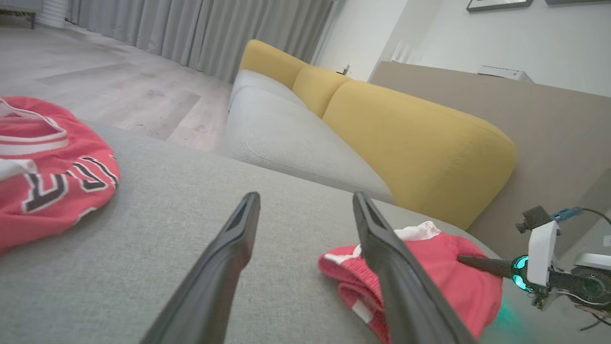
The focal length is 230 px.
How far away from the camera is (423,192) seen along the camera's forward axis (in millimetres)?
784

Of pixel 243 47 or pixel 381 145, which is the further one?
pixel 243 47

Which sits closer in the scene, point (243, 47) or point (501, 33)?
point (501, 33)

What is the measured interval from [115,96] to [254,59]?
1580 mm

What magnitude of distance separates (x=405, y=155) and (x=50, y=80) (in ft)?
6.151

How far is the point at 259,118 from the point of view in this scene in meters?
0.847

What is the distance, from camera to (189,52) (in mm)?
3110

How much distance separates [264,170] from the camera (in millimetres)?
440

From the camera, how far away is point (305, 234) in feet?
0.985

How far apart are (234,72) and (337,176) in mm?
3288

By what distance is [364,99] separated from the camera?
1267 mm

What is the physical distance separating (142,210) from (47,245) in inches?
2.90

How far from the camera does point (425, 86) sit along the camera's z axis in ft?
4.177

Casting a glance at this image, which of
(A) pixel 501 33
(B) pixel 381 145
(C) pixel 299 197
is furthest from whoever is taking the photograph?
(A) pixel 501 33

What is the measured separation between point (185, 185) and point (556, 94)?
1105 mm

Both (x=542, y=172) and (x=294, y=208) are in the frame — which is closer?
(x=294, y=208)

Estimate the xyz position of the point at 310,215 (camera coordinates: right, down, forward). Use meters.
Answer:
(0.006, 0.049, 0.345)

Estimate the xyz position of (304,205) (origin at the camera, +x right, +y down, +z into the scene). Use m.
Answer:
(-0.002, 0.036, 0.369)

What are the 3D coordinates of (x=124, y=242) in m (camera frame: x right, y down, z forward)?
(-0.154, 0.051, 0.192)

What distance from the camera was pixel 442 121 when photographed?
79.5 cm

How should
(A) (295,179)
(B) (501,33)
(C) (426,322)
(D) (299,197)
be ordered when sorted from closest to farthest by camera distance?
(C) (426,322)
(D) (299,197)
(A) (295,179)
(B) (501,33)

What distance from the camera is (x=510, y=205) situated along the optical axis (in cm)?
78.7

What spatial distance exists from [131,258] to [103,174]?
94 mm
